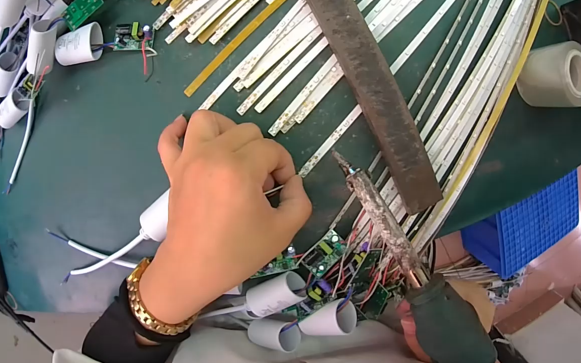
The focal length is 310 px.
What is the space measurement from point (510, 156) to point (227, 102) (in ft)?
0.83

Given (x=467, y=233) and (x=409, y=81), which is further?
(x=467, y=233)

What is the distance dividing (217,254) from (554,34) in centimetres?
36.0

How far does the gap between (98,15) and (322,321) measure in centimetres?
32.3

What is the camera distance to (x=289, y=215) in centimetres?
20.0

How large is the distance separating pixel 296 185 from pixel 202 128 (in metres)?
0.08

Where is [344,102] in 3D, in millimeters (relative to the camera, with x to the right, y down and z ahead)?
(41, -59, 226)

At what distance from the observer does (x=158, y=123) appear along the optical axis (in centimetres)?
23.1

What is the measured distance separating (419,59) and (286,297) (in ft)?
0.70

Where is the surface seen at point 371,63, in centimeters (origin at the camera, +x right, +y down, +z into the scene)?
(5.7, -8.1, 19.9)

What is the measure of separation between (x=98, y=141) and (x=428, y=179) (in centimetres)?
27.7

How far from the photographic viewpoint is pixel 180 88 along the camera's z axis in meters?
0.23

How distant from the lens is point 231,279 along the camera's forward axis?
180 millimetres

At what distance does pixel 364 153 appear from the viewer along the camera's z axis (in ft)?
0.77

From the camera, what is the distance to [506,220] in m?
0.74

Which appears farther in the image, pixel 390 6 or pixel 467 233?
pixel 467 233

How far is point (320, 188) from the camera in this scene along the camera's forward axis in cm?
24.2

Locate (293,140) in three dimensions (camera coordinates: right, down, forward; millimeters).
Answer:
(2, -31, 232)

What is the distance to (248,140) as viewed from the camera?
0.20 metres

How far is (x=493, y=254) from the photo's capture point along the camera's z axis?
0.82 m
